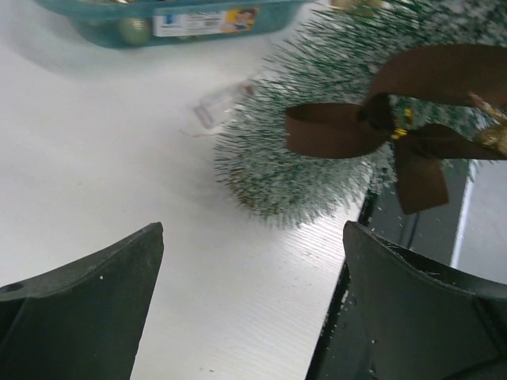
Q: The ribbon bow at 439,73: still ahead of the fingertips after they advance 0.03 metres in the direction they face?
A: no
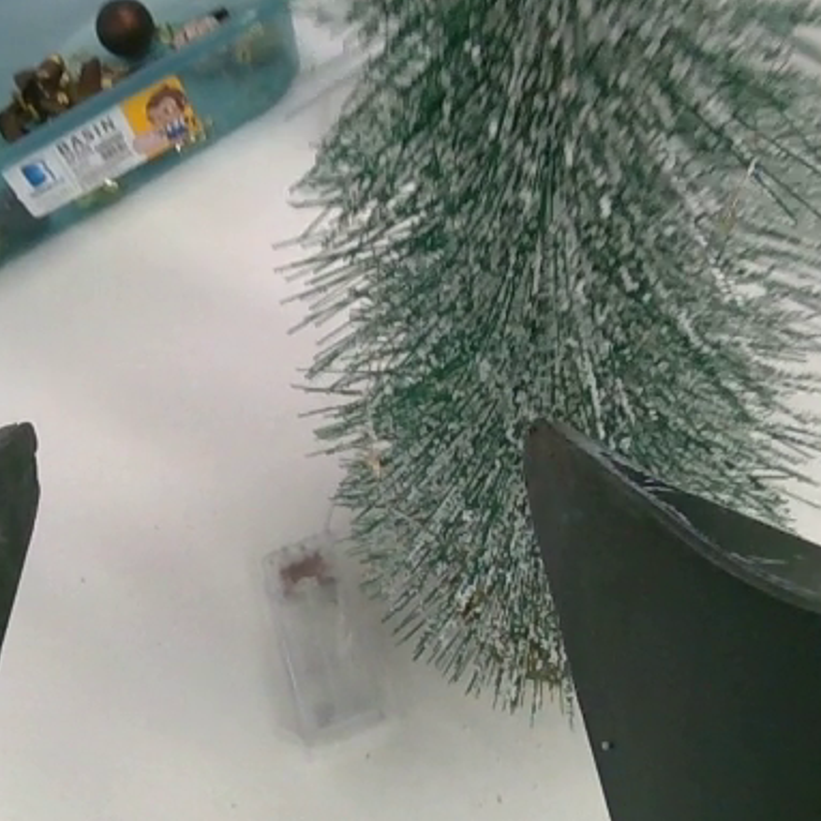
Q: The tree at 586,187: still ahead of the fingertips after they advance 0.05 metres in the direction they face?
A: no
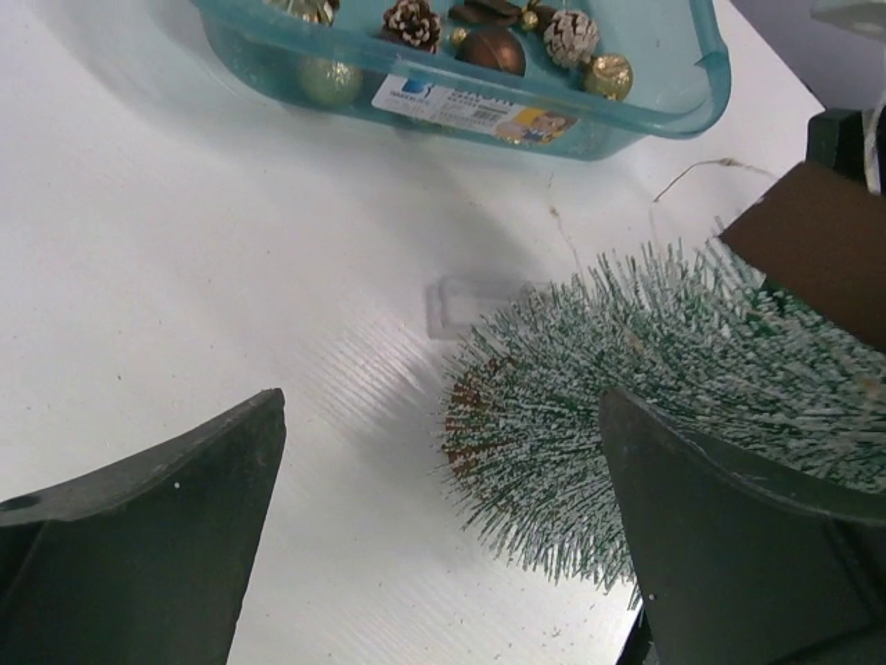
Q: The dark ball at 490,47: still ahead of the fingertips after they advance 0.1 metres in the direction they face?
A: yes
